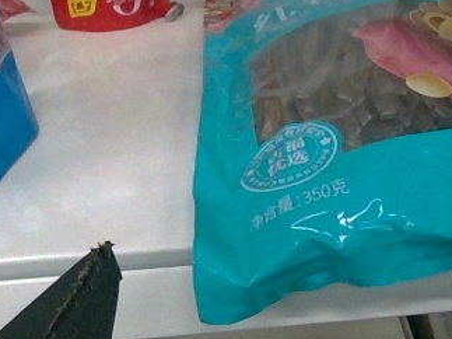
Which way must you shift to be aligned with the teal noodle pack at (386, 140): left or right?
right
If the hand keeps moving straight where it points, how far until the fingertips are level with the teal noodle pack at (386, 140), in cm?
11.5 cm
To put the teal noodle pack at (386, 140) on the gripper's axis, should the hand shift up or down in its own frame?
down
